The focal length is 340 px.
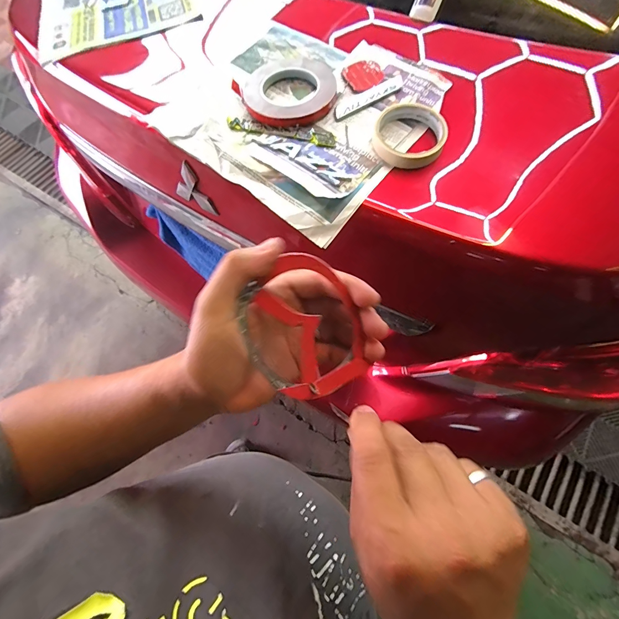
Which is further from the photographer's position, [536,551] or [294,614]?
[536,551]

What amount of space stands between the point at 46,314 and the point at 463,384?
1.963m

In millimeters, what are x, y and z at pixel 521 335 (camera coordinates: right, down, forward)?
(443, 55, 718)

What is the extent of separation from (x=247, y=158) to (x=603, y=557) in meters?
1.646

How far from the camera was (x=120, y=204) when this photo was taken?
94.2cm

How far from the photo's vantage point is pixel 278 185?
1.391ft

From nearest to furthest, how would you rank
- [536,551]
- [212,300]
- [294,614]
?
[212,300] → [294,614] → [536,551]

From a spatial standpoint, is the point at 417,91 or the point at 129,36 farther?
the point at 129,36

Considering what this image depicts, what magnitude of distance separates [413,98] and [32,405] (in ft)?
1.818

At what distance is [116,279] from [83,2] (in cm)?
128.5

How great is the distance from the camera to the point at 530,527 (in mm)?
1216

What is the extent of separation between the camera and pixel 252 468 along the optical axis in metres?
0.368

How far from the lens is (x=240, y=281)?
215mm

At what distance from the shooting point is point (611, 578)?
1.119m

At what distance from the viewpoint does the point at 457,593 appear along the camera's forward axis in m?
0.163

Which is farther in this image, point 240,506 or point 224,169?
point 224,169

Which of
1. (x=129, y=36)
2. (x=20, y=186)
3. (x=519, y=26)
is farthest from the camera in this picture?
(x=20, y=186)

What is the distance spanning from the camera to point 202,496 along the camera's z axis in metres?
0.304

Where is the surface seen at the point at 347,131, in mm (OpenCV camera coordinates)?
(51, -235, 453)

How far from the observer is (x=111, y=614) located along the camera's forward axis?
179 mm

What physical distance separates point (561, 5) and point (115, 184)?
37.76 inches

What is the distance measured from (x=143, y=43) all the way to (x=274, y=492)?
28.45 inches

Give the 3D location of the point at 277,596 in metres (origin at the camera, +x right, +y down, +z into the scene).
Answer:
(-0.022, 0.201, 0.240)
